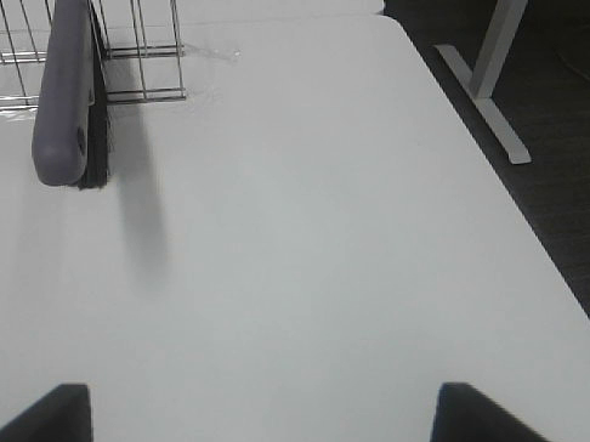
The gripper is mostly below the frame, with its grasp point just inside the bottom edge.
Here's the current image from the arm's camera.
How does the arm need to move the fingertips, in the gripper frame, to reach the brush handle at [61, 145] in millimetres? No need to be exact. left: 105 mm, then up: 17 mm, then forward: 236 mm
